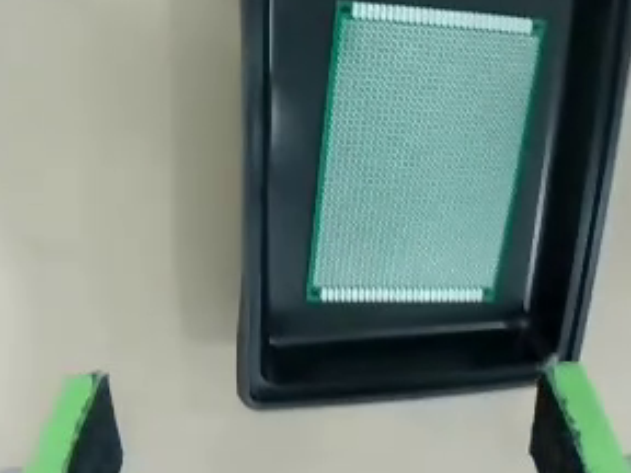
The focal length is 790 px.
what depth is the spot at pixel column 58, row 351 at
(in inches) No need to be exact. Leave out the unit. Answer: 12
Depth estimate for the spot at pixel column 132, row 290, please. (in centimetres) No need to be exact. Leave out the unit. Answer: 31
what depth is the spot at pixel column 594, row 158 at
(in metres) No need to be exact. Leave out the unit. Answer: 0.28
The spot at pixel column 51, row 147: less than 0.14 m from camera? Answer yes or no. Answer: no
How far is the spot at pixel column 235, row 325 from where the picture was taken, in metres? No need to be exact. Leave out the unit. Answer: 0.32
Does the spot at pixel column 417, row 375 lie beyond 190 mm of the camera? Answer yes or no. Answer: yes
